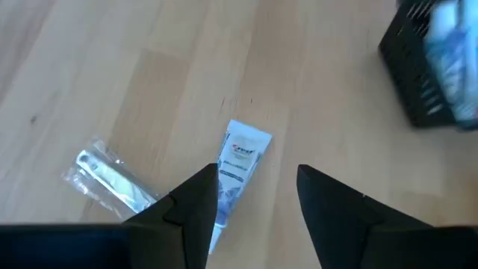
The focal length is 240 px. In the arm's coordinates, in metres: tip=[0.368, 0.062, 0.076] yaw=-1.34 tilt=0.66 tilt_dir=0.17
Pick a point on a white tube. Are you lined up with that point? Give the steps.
White tube: pixel (239, 161)
Where the gripper would land if lowered straight down: (246, 187)
Offset right in the picture: about -0.006 m
Offset up in the picture: about 0.019 m
Picture right, in the arm's axes = (cos(yaw), sin(yaw)) = (cos(-1.34), sin(-1.34)) = (0.229, -0.973)
Picture up, in the arm's axes = (-sin(yaw), cos(yaw)) = (0.973, 0.229)
Move = offset right * picture right + offset up * picture up = -0.006 * (0.229, -0.973) + 0.019 * (0.973, 0.229) = (0.017, 0.010) m
Goal = tip + move = (0.368, 0.062) + (0.017, 0.010) = (0.385, 0.072) m
Length of the move = sqrt(0.017^2 + 0.010^2) = 0.01972 m
Lined up (within 0.02 m)? 0.01972 < 0.02, so yes
